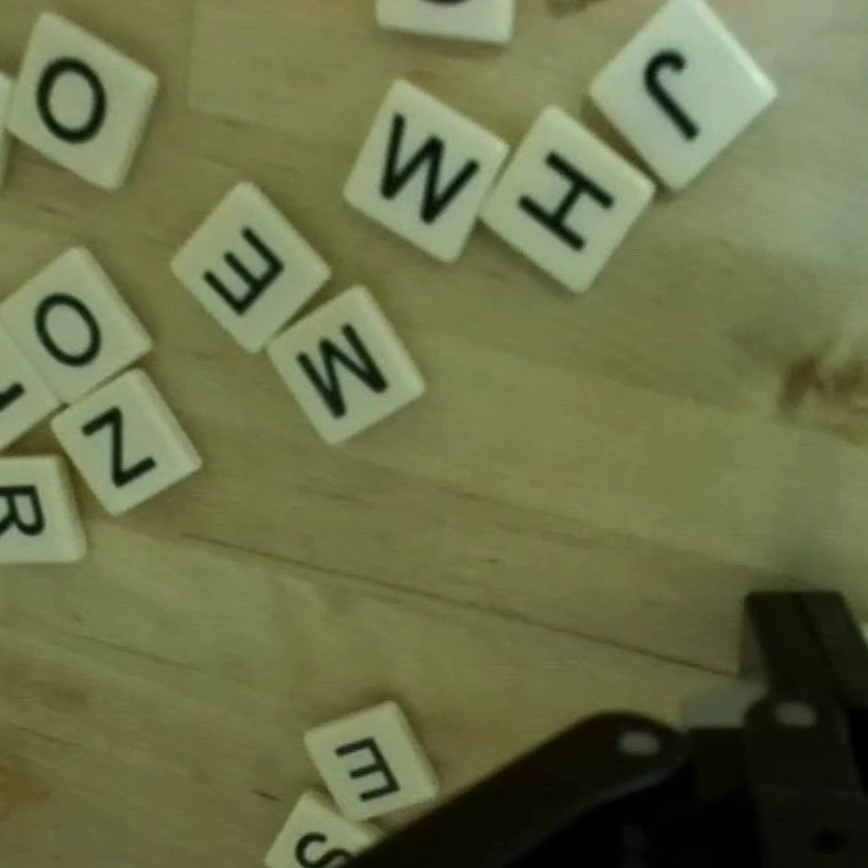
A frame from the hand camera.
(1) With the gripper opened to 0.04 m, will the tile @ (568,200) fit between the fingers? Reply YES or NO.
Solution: YES
